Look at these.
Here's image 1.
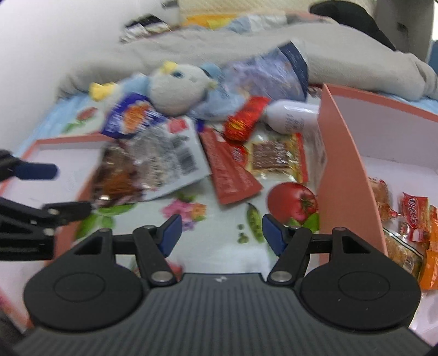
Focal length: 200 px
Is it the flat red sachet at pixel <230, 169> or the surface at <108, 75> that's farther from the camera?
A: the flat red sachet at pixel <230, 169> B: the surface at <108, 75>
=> B
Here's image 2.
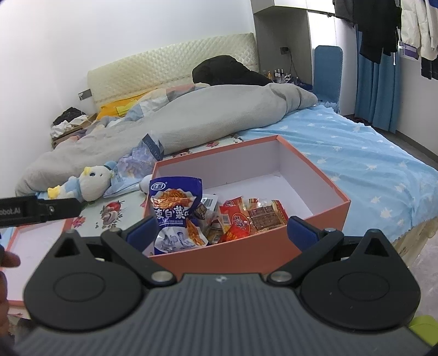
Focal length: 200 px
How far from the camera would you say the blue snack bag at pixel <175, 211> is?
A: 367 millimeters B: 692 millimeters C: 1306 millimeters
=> A
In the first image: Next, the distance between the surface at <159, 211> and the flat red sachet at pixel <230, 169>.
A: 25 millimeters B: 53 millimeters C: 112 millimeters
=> C
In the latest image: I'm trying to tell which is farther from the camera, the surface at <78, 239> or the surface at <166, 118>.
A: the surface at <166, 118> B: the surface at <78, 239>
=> A
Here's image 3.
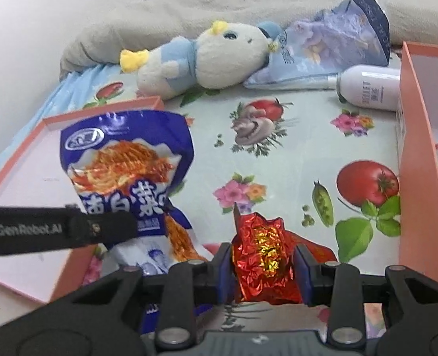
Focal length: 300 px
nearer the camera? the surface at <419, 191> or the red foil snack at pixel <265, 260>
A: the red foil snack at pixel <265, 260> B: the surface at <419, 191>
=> A
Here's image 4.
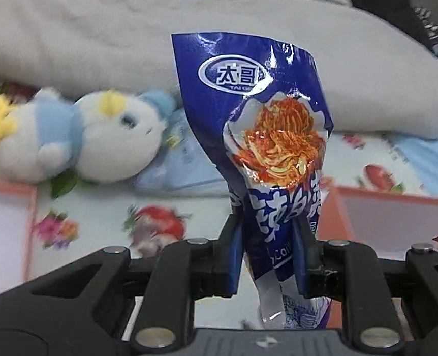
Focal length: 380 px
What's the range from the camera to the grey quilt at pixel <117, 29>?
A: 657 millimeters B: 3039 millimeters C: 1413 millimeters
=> A
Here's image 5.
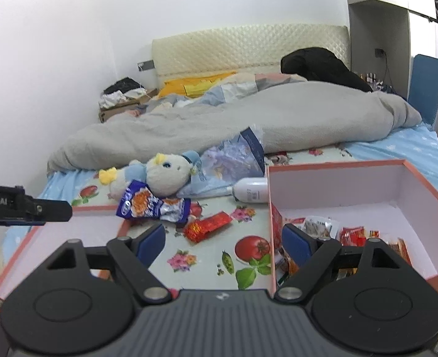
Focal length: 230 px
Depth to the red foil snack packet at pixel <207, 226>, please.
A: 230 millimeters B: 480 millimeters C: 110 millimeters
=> B
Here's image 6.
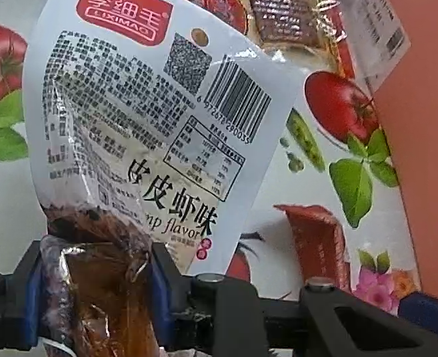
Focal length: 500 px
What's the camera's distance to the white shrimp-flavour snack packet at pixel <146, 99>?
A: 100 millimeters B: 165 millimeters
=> B
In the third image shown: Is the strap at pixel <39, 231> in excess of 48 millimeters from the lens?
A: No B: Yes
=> B
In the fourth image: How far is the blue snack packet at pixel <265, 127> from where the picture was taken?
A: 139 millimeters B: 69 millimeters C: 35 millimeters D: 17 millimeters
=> A
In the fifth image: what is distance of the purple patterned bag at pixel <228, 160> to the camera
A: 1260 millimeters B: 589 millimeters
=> B
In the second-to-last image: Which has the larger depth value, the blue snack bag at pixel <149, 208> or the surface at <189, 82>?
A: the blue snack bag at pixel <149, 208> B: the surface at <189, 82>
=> B
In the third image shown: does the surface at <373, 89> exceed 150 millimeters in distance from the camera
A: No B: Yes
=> B
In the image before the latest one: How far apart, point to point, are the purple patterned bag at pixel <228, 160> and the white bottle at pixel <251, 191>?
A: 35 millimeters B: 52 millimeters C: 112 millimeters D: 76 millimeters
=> C
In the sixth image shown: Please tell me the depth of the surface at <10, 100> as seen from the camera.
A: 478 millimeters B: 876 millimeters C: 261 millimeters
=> C
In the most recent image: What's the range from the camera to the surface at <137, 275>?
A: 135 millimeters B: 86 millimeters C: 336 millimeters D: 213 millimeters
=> A
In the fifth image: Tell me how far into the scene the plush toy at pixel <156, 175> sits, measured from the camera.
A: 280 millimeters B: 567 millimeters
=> B
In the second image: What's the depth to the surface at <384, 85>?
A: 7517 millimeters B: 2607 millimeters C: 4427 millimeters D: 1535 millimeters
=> D
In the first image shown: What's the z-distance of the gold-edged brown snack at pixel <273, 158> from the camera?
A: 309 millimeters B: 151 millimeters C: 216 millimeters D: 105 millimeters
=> A
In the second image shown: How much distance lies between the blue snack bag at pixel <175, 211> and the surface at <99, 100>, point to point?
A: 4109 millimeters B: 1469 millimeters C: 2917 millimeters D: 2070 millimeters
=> D
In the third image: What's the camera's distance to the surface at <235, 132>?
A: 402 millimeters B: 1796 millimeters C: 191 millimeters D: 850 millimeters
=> A
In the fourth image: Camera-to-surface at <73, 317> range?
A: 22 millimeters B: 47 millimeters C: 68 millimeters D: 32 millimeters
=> C
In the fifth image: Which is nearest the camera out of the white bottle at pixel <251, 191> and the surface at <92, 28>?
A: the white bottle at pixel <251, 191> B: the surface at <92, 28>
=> A
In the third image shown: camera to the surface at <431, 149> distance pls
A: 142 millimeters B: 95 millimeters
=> A
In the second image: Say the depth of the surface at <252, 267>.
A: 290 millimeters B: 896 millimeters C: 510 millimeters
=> A
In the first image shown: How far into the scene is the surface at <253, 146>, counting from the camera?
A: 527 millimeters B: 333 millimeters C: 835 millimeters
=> B
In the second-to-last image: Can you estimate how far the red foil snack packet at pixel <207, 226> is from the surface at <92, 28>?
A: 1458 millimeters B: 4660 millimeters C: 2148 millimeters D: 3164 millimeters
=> C
